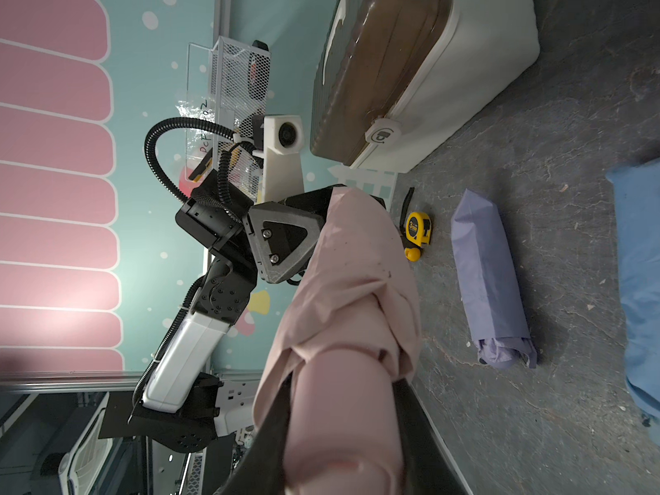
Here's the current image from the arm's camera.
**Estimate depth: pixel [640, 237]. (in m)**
I'd estimate 0.188 meters.

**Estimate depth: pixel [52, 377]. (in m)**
I'd estimate 0.736 meters.

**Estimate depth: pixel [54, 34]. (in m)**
I'd estimate 0.525 meters.

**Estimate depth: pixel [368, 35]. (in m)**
I'd estimate 0.302 meters.

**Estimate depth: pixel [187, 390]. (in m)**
I'd estimate 0.398 meters.

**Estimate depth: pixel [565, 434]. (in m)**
I'd estimate 0.268 meters.

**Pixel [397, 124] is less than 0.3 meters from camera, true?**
No.

